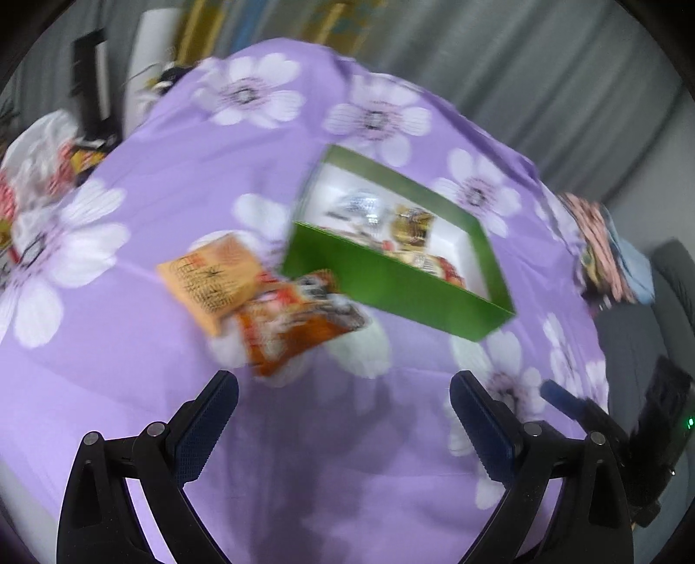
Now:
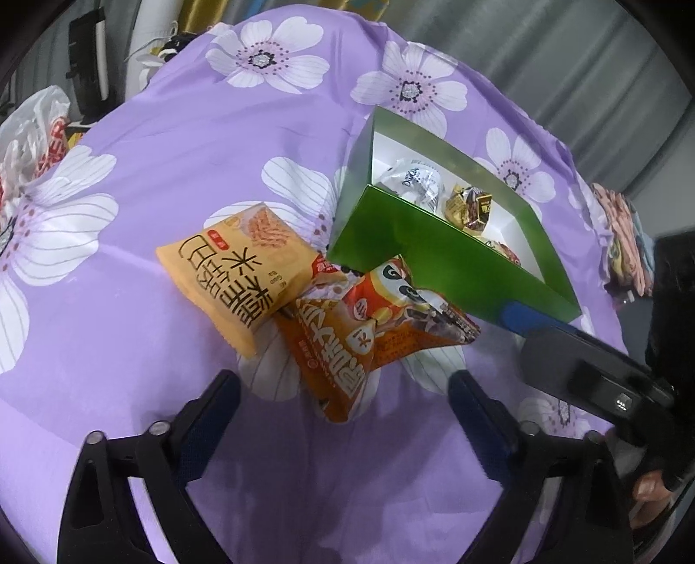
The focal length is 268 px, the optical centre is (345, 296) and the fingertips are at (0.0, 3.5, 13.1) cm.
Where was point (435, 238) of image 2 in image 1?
[360, 257]
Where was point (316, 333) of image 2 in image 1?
[255, 321]
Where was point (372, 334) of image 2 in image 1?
[291, 321]
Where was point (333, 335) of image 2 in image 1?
[265, 322]
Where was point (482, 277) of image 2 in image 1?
[403, 286]
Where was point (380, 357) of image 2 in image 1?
[305, 339]
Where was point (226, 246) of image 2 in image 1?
[202, 264]
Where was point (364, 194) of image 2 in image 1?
[294, 227]
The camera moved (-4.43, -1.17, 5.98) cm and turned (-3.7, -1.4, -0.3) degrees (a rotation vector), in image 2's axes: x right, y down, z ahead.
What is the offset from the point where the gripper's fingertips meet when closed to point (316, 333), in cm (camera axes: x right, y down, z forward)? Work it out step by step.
In image 1: (255, 321)
Lens distortion: too large to triangulate
Depth ≈ 12.5 cm
Right of the camera = (x − centre x) × depth / focal length = (316 − 345) × 12.5 / 268 = -1.4 cm
Down from the camera = (y − centre y) × depth / focal length = (333 − 296) × 12.5 / 268 = 1.7 cm
From the fingertips = (right, down, depth) − fingertips = (-1.4, 1.7, 12.5) − (0.0, 3.5, 13.1) = (-1.4, -1.8, -0.6) cm
If I closed now, would that point be between the fingertips? maybe
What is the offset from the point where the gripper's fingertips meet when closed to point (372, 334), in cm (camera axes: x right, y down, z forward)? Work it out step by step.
In image 1: (291, 321)
Lens distortion: small
Without the rotation = (291, 321) rotated by (3.7, 1.4, 0.3) degrees = (298, 303)
Shift in x = 298 − 372 = -74 px
Pixels from centre = 298 − 345 = -47 px
Depth = (focal length × move right − pixels from centre × move ahead) / shift = (268 × (-4.43) − (-47) × 5.98) / (-74) = (-1187.24 − (-281.06)) / (-74) = -906.18 / (-74) = 12.2 cm
Right of the camera = (x − centre x) × depth / focal length = (372 − 345) × 12.2 / 268 = 1.2 cm
Down from the camera = (y − centre y) × depth / focal length = (334 − 296) × 12.2 / 268 = 1.7 cm
From the fingertips = (right, down, depth) − fingertips = (1.2, 1.7, 12.2) − (0.0, 3.5, 13.1) = (1.2, -1.8, -0.9) cm
If I closed now, would that point be between the fingertips? no
